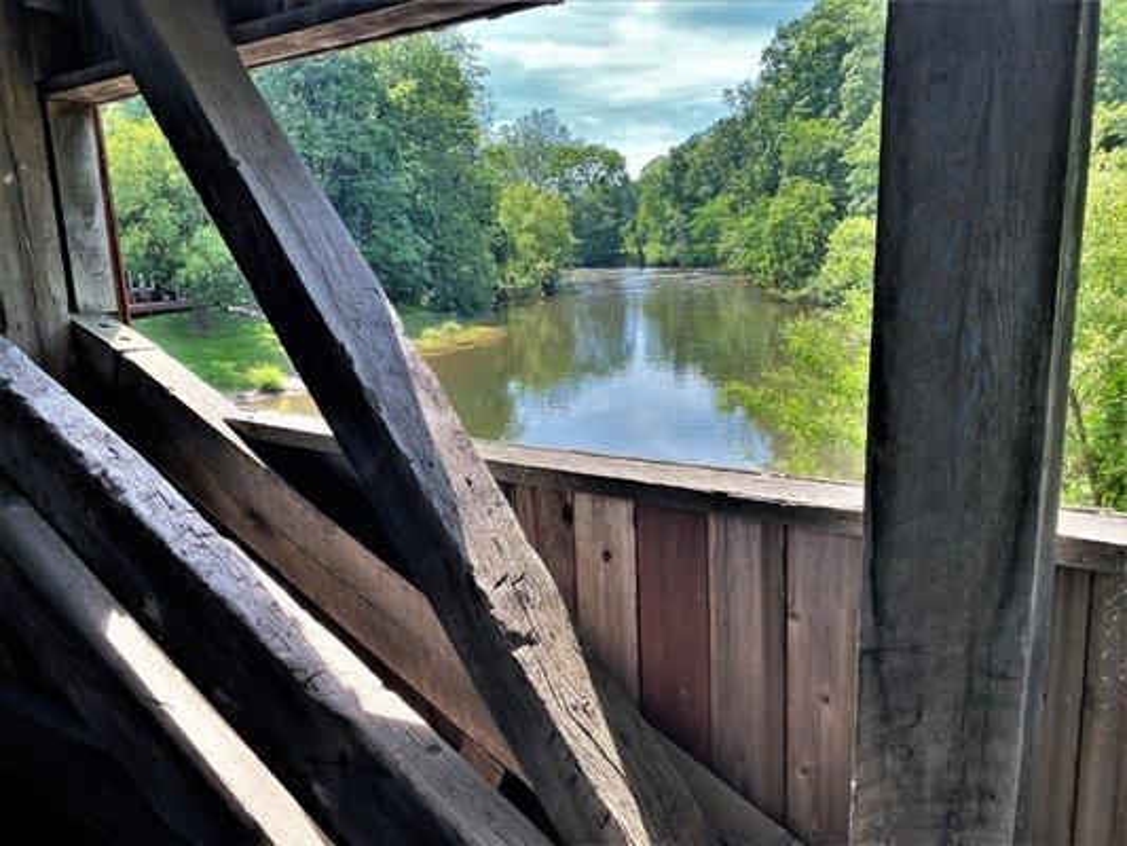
Prompt: How far away from the viewer does the weathered wood plank at pixel (705,487) sit? A rough figure will do. Write numbers in words.
Response: Nine feet.

